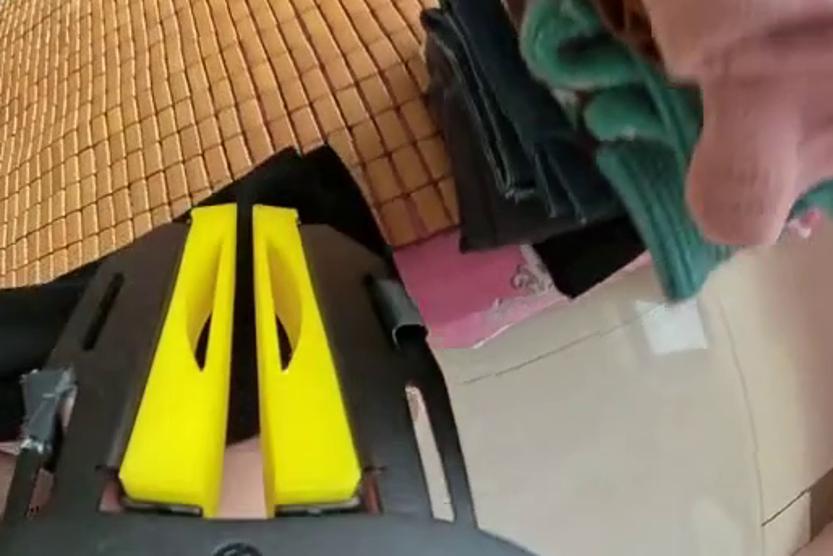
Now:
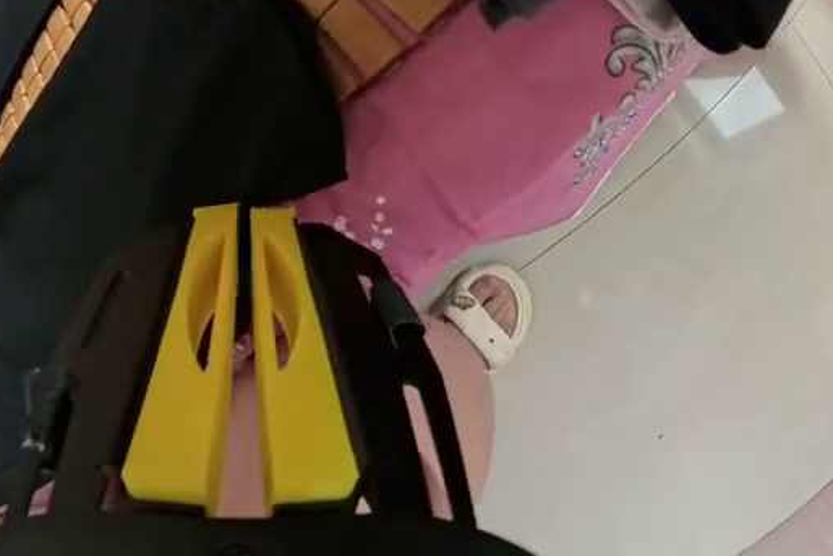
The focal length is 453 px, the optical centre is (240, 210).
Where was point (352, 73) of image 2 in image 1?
[390, 240]
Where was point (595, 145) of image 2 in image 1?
[496, 313]
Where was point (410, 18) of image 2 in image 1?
[428, 223]
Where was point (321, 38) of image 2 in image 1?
[376, 215]
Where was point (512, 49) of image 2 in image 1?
[468, 258]
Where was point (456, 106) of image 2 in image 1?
[431, 274]
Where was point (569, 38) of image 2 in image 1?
[498, 261]
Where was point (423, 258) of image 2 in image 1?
hidden
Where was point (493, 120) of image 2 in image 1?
[446, 287]
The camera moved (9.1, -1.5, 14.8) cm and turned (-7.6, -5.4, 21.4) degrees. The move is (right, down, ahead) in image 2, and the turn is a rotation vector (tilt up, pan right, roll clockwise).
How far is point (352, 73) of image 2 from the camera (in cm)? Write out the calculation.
Same point in image 1: (390, 240)
Lens distortion: small
Corrected for the turn = (390, 240) rotated by (7.6, 5.4, -21.4) degrees = (429, 114)
Parallax in x = 429 − 352 = 77 px
Pixels from centre = 429 − 240 = 189 px
Depth = (focal length × move right − pixels from centre × move ahead) / parallax = (453 × 9.1 − 189 × 14.8) / 77 = (4122.3 − 2797.2) / 77 = 1325.1 / 77 = 17.2 cm
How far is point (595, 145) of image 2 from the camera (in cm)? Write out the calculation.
Same point in image 1: (496, 313)
Lens distortion: too large to triangulate
Depth by eye ≈ 16.8 cm
